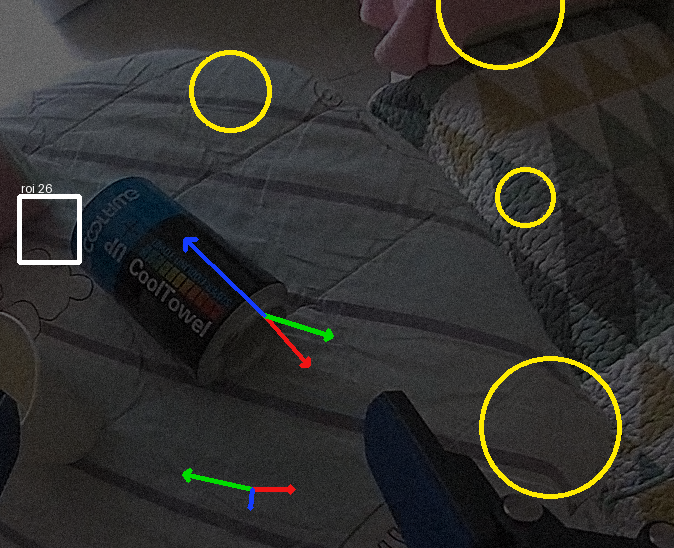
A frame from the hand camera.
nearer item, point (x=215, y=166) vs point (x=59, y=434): Point (x=59, y=434)
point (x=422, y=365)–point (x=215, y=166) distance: 0.18m
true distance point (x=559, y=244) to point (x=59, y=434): 0.65m
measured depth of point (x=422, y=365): 0.29m
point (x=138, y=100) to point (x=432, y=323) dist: 0.26m
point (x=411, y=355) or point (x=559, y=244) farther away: Point (x=559, y=244)
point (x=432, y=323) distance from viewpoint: 0.30m
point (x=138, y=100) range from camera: 0.38m
